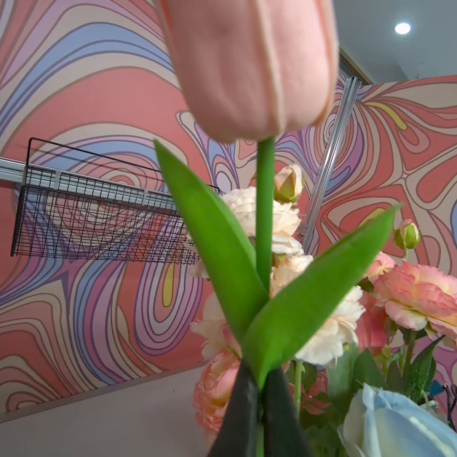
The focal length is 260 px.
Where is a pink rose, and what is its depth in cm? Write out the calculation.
Location: (418, 296)
Endpoints: (415, 329), (440, 271)
Size in pixels = √((440 - 415)² + (329 - 271)²) = 63 px
Physical size ≈ 5.0 cm
Depth = focal length · physical size / size in pixels = 260 · 5.0 / 63 = 20.6 cm
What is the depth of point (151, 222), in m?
0.613
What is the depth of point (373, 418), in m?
0.137
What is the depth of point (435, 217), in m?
0.649
